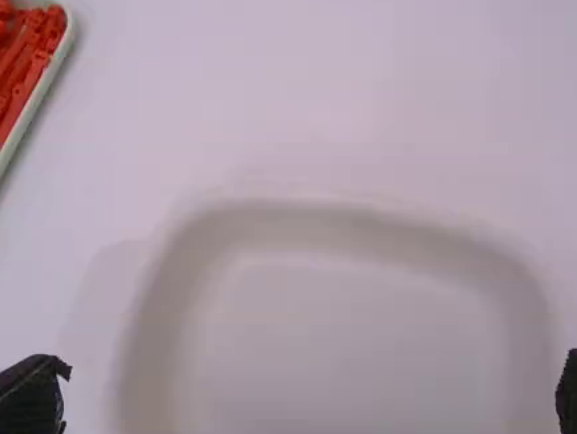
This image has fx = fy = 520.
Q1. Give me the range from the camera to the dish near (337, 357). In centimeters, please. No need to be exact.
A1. 26

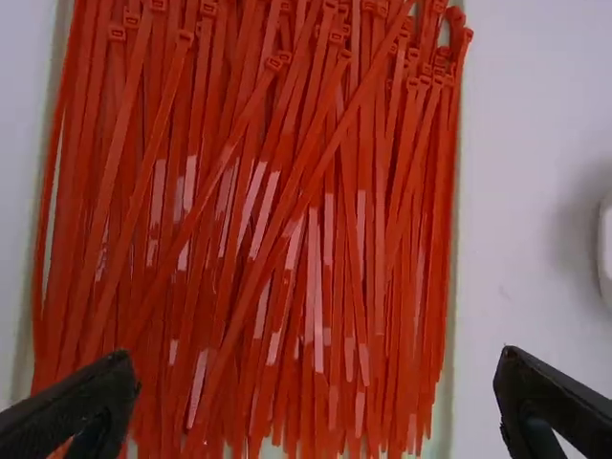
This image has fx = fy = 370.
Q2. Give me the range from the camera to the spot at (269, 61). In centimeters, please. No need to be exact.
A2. 22

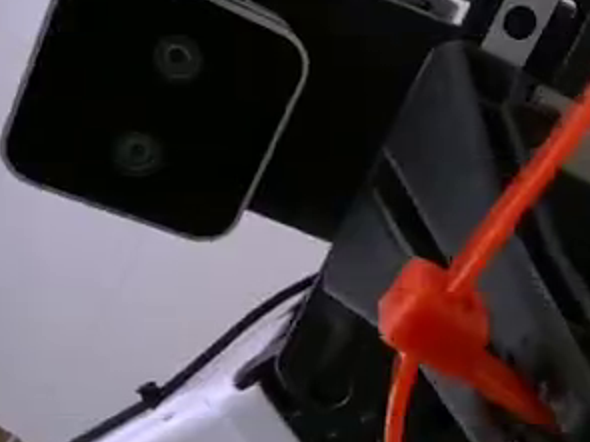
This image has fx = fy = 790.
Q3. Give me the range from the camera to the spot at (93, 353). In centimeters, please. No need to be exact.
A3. 89

